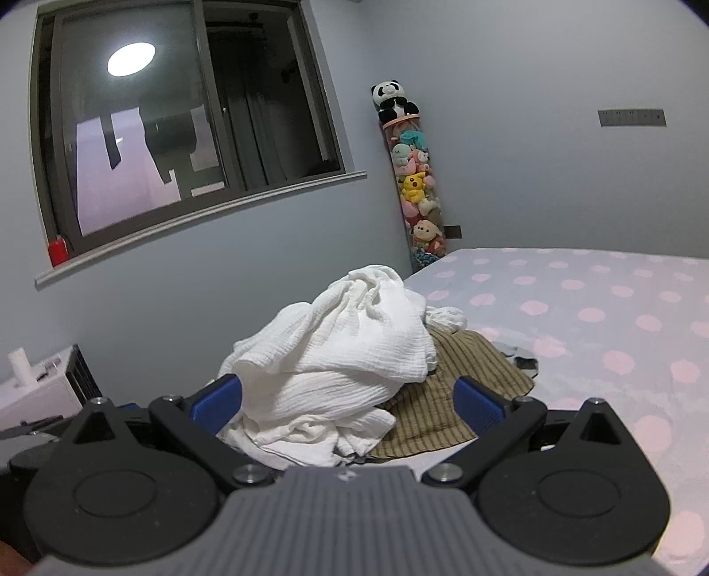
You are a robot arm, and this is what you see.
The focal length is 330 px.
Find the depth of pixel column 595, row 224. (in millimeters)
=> 1444
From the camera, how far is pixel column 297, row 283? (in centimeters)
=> 170.8
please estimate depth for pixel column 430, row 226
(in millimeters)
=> 2138
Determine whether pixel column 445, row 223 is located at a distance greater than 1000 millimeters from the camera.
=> Yes.
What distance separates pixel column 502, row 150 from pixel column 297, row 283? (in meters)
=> 1.444
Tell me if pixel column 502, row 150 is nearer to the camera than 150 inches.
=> Yes.
